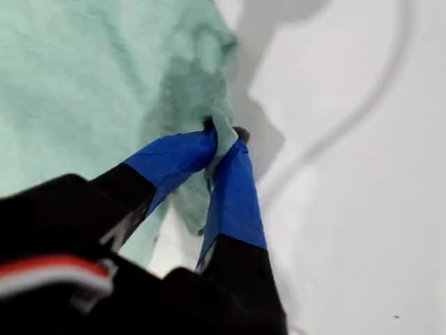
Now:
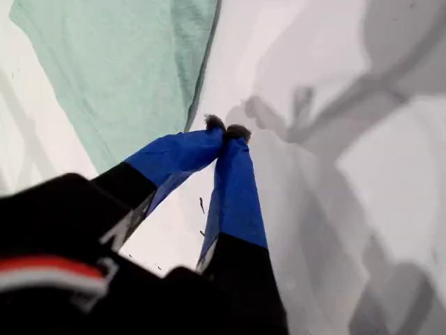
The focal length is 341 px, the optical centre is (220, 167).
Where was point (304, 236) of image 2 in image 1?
out of view
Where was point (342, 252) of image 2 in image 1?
out of view
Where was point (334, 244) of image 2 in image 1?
out of view
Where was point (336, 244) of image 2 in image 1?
out of view
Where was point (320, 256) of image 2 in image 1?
out of view
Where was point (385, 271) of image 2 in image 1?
out of view
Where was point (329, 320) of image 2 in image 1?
out of view
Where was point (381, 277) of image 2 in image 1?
out of view
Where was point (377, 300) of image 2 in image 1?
out of view
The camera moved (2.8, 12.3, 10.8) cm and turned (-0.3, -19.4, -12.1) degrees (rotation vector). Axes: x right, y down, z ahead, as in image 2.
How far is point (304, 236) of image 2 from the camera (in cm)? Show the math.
Same point in image 1: out of view, so can't triangulate
Estimated depth ≈ 15.8 cm
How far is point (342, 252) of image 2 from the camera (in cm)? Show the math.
Same point in image 1: out of view, so can't triangulate
Estimated depth ≈ 14.7 cm
